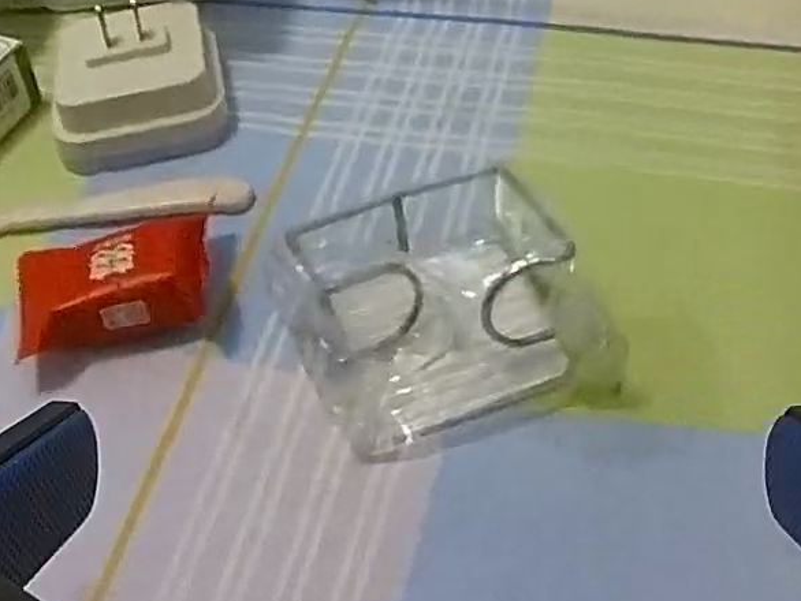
> which way must the pale spoon at (x=53, y=219) travel sideways to end up centred in the photo?
Right.
> Fingers open to 2cm. Is the red snack packet at (x=115, y=283) narrow enough for them? (Y/N)
N.
